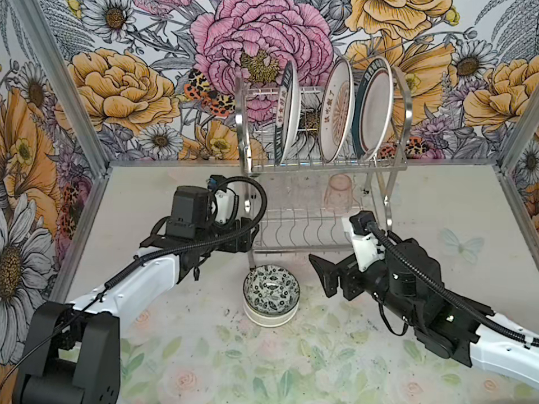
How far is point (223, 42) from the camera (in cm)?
100.5
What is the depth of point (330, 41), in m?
1.00
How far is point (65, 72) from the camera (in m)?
1.04
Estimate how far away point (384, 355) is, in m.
0.88
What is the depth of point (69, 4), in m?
0.94
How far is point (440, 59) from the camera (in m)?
1.04
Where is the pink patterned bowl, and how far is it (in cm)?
(270, 289), 92.4 cm
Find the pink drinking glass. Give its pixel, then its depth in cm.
(336, 192), 103.1 cm
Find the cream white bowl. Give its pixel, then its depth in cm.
(281, 319), 86.1 cm
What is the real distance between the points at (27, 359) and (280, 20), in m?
0.82
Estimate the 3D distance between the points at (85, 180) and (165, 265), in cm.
73.7
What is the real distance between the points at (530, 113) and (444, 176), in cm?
27.2
